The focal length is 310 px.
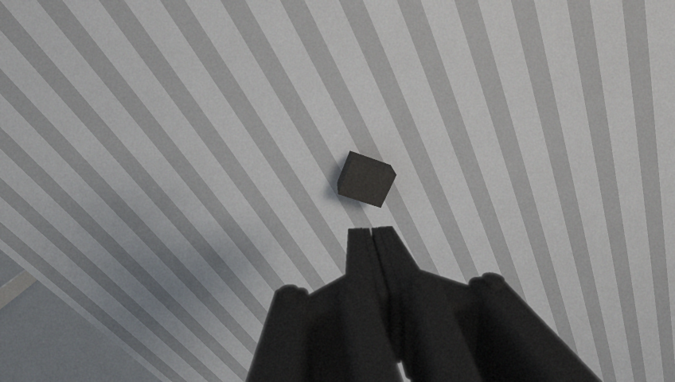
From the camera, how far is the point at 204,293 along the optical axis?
28.1cm

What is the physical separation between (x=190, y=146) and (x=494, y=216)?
0.250 metres

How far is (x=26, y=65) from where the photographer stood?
0.198 metres

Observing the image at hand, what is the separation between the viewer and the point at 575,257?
0.281m

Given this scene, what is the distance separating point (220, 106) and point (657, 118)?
323 millimetres

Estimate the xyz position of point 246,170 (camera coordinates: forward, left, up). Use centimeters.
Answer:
(23.4, 7.0, 1.6)

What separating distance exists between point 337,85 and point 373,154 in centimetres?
5.7

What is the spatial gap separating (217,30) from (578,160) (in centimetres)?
28.2

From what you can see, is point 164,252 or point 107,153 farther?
point 164,252

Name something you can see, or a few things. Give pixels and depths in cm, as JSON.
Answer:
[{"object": "block", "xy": [365, 179], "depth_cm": 21.7}]

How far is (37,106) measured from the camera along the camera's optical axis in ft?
0.684

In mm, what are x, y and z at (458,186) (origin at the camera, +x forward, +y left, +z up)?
(246, -98, 4)

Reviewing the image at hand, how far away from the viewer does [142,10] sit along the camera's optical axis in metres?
0.188

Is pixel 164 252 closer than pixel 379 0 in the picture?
No

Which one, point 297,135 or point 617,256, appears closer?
point 297,135

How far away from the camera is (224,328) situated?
29.9cm

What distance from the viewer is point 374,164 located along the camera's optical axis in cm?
22.1

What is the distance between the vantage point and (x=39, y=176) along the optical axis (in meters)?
0.229
